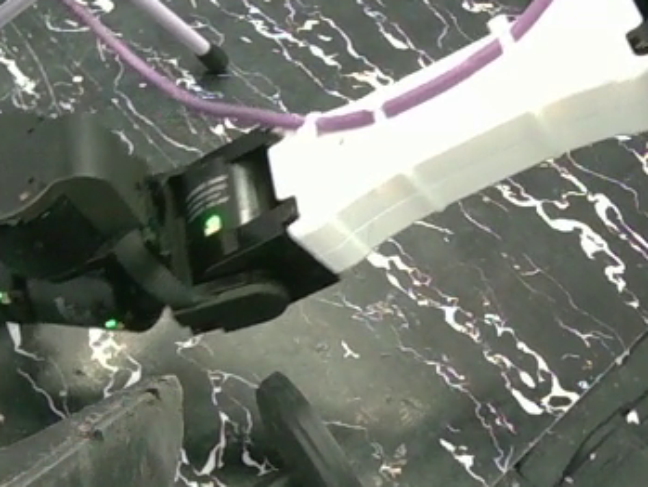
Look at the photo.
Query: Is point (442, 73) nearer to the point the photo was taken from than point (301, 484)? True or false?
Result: true
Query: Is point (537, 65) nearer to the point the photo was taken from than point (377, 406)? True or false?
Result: true
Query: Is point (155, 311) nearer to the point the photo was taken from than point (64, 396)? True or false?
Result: true
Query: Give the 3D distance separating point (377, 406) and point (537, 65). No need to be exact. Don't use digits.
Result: twenty-seven centimetres
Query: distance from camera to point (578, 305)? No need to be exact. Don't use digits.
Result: fifty-nine centimetres
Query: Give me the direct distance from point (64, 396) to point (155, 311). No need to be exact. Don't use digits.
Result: fourteen centimetres
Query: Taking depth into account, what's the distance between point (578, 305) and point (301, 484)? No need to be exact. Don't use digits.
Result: twenty-seven centimetres
